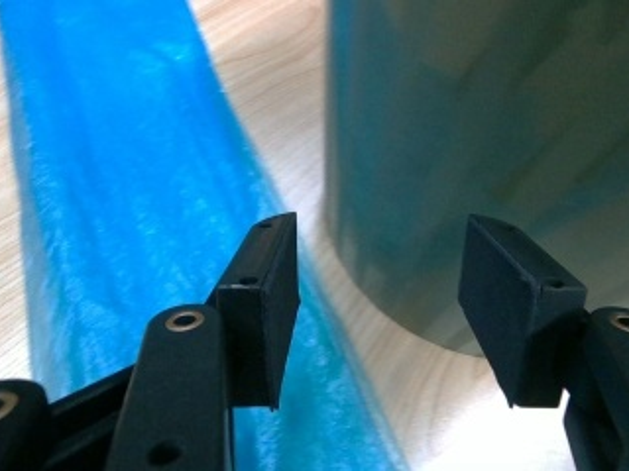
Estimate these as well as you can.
Query: Which is closer: the blue bag at pixel (x=122, y=197), the point at (x=146, y=101)? Use a full sentence.
Result: Checking the blue bag at pixel (x=122, y=197) against the point at (x=146, y=101), the one with less depth is the blue bag at pixel (x=122, y=197).
